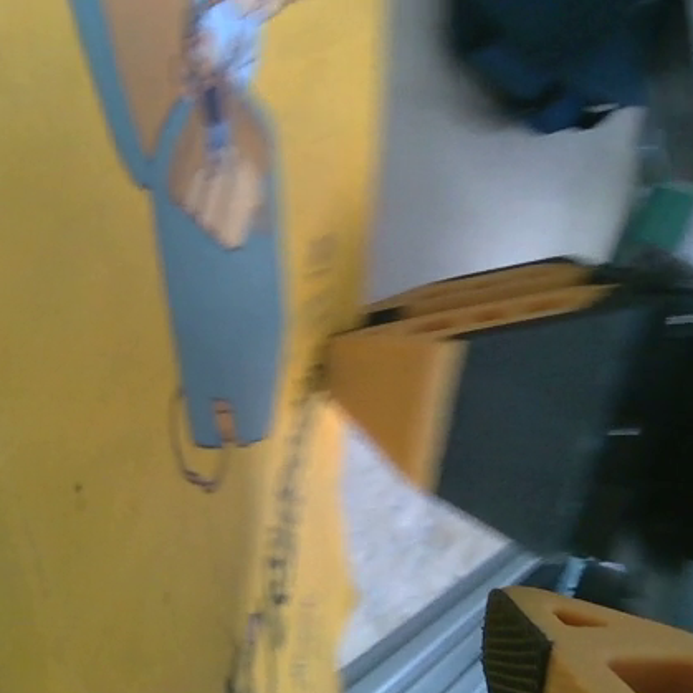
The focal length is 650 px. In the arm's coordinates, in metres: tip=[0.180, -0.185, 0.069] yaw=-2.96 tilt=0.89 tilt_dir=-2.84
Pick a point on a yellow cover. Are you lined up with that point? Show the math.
Yellow cover: pixel (19, 406)
Where the gripper would land, going straight down: (80, 492)
Error right in the image ≈ -0.010 m
Error up in the image ≈ 0.022 m
Image right, in the arm's axes = (cos(yaw), sin(yaw)) = (cos(-2.96), sin(-2.96)) = (-0.984, -0.181)
Image up, in the arm's axes = (-sin(yaw), cos(yaw)) = (0.181, -0.984)
Move = error right × image right + error up × image up = -0.010 × (-0.984, -0.181) + 0.022 × (0.181, -0.984) = (0.014, -0.020) m
Goal = tip + move = (0.180, -0.185) + (0.014, -0.020) = (0.194, -0.205) m
Distance to move = √(0.014² + (-0.020)²) = 0.024 m
Lined up (within 0.02 m)? 0.024 ≥ 0.02, so no
